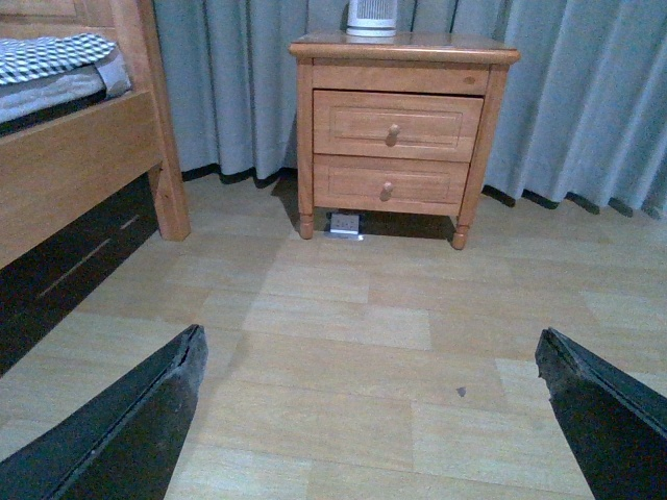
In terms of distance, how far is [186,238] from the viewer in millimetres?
1140

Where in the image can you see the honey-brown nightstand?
(402, 50)

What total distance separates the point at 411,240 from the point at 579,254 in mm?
448

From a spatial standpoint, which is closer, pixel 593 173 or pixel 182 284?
pixel 182 284

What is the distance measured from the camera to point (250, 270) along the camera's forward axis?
1023 mm

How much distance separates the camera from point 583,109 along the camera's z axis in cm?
109.3

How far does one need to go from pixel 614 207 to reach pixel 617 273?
418 mm

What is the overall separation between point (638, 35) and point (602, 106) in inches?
6.75

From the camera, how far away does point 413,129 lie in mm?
911

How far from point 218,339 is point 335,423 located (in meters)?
0.296

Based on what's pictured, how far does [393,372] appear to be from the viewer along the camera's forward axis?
0.755 metres

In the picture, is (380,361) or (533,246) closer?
(380,361)

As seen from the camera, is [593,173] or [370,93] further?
[593,173]

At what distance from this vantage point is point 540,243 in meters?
1.144

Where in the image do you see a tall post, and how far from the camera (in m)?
(168, 135), 0.940 m

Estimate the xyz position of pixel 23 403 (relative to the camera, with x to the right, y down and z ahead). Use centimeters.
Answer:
(-50.5, 24.1, 67.2)

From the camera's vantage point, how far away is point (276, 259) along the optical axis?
106.0 centimetres

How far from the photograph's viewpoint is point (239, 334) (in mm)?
832

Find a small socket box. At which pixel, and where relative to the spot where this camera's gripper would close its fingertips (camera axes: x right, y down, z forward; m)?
(345, 225), offset (0.025, -0.105, 1.046)

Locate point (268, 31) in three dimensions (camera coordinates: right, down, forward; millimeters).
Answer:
(-168, -581, 1070)
